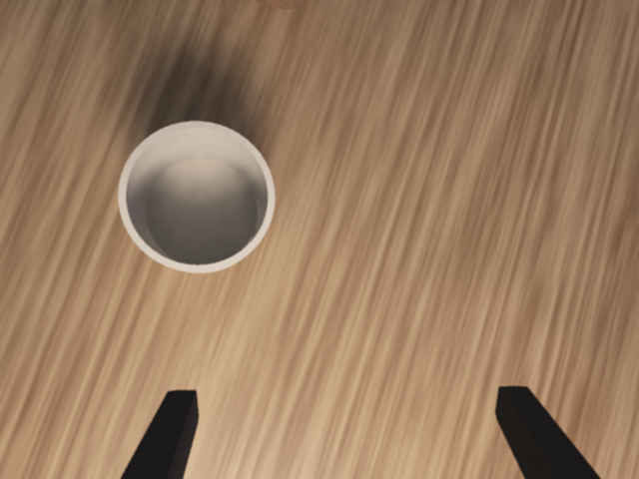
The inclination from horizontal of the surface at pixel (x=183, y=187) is 0 deg.
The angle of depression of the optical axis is 78 deg.
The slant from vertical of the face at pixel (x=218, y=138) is 1 deg.
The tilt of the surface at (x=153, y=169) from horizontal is 88 deg.
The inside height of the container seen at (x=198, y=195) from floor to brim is 5.3 centimetres.
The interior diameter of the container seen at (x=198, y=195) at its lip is 6.3 centimetres.
